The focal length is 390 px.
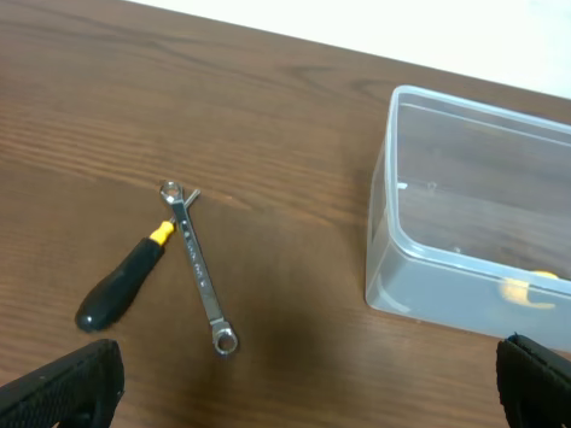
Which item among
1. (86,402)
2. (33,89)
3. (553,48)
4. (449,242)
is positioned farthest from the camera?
(553,48)

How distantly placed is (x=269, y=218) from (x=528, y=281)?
0.703ft

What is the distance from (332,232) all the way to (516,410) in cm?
28.0

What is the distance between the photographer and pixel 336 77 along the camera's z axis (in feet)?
1.79

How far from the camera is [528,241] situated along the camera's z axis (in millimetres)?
373

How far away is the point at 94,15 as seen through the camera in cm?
58.2

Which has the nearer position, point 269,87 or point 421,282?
point 421,282

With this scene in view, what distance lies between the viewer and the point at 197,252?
0.32m

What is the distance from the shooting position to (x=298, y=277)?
322mm

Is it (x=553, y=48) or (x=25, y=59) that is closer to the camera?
(x=25, y=59)

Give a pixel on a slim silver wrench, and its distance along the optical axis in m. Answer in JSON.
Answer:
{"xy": [200, 268], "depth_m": 0.312}

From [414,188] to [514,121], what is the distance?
112 mm

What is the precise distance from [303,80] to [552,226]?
1.149 ft

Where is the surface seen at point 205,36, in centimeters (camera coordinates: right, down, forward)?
(-11.5, -25.8, 57.8)

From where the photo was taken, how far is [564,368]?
6.8 cm

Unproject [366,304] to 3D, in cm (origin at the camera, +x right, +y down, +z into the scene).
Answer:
(6.5, 7.3, 31.1)

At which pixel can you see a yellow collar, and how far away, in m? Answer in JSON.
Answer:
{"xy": [163, 233], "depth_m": 0.324}

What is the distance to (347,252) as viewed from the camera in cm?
34.5

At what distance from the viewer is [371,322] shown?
0.30 m
